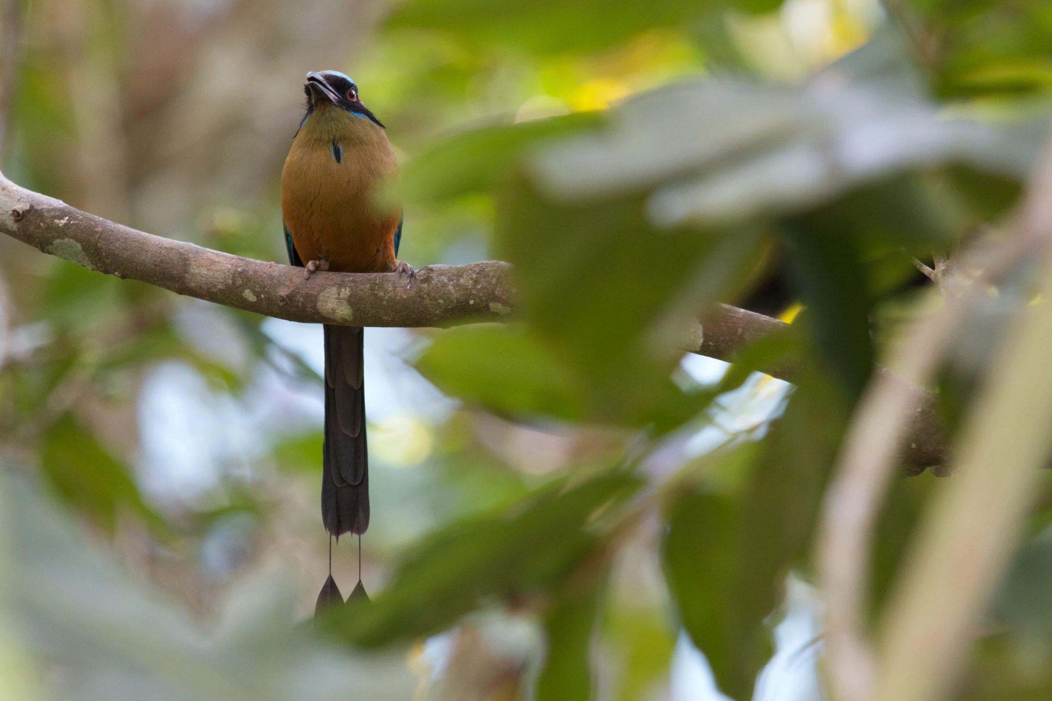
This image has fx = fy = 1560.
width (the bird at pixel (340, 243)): 0.09 metres.
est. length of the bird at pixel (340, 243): 0.43 metres.
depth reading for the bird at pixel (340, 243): 1.29 metres.
